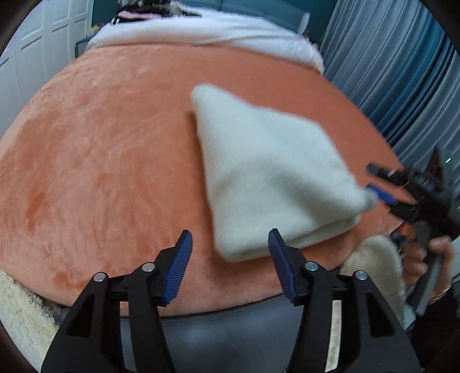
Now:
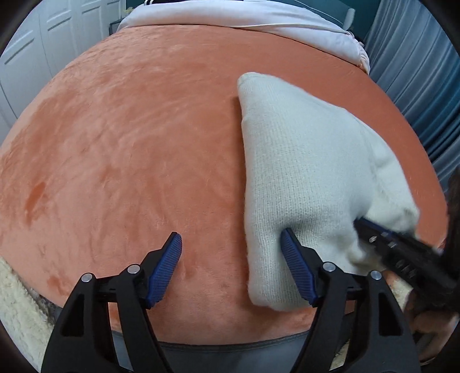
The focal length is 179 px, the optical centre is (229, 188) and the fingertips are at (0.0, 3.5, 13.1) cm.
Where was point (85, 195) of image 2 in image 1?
[85, 197]
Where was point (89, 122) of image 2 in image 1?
[77, 140]
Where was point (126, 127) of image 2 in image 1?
[111, 142]
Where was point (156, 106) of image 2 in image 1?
[134, 123]
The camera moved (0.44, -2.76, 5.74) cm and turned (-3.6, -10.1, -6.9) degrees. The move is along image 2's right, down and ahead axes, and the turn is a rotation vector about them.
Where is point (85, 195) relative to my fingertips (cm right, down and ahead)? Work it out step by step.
Same point in image 1: (85, 197)
Lens distortion: noticeable, but triangulation still works here
Without the rotation = (85, 197) rotated by (3.6, 10.1, 6.9) degrees = (131, 172)
Disparity in x = 131 - 85 = 46 px
Pixels from centre = 131 - 229 = -98 px
Depth = (focal length * move right - pixels from centre * move ahead) / disparity = (179 * 0.44 - (-98) * 5.74) / 46 = (78.76 - (-562.52)) / 46 = 641.28 / 46 = 13.9 cm
Right of the camera: about -14.8 cm
Down from the camera: about 0.7 cm
Offset = (right, down, depth) - fingertips = (-14.8, 0.7, 13.9) - (0.0, 3.5, 13.1) = (-14.8, -2.8, 0.8) cm
Between the fingers? no
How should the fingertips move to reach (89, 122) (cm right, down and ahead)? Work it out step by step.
Same point in image 1: (77, 140)
Lens distortion: too large to triangulate
Depth by eye: about 19.6 cm
Right of the camera: about -21.4 cm
Down from the camera: about -10.1 cm
Offset = (right, down, depth) - fingertips = (-21.4, -10.1, 19.6) - (0.0, 3.5, 13.1) = (-21.4, -13.6, 6.5) cm
Between the fingers? no
